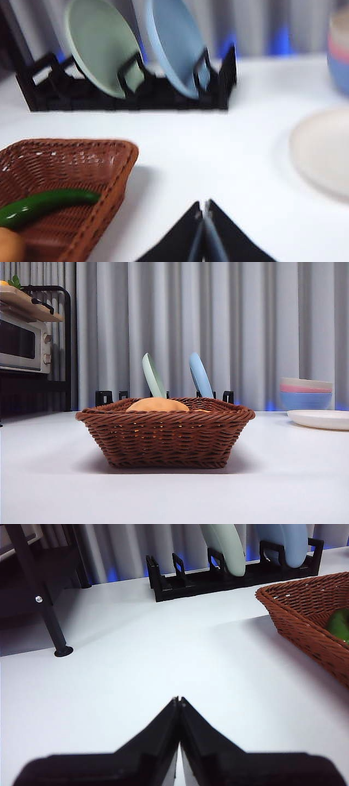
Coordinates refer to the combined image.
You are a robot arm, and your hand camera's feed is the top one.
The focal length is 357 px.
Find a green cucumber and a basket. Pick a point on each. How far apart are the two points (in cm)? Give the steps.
Green cucumber: pixel (33, 206), depth: about 41.7 cm
Basket: pixel (94, 160), depth: about 47.8 cm
Difference across the image: about 7.2 cm
Depth difference = 47.8 - 41.7 = 6.1 cm
Straight-line distance = sqrt(difference across the image^2 + depth difference^2) = sqrt(7.2^2 + 6.1^2) = 9.4 cm
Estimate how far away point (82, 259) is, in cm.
36.9
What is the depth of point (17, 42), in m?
0.88
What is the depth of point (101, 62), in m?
0.66
